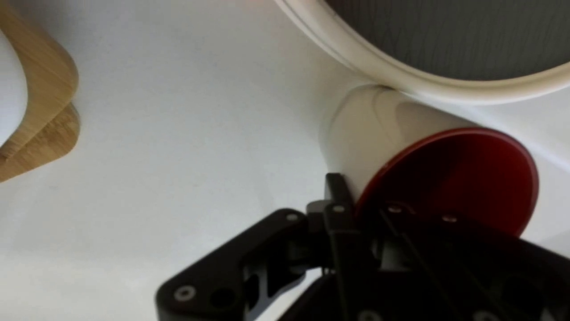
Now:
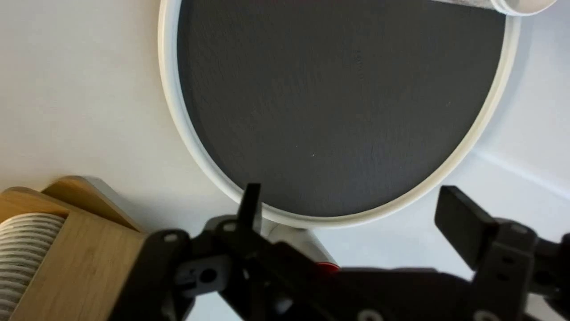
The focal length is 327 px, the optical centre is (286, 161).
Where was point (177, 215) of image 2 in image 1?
out of view
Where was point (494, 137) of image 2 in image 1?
out of view
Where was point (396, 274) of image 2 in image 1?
on the gripper
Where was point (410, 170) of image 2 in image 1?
out of view
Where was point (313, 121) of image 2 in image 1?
out of view
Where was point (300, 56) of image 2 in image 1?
out of view
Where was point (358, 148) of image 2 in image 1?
out of view
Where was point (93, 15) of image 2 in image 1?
out of view
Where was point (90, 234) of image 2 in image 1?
out of view
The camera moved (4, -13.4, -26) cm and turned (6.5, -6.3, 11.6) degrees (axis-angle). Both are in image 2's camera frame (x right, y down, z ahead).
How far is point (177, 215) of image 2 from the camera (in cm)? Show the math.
Match in image 1: out of view, so can't triangulate
Depth: about 43.4 cm
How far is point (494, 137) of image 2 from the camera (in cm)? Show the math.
Match in image 1: out of view, so can't triangulate
Depth: about 53.8 cm
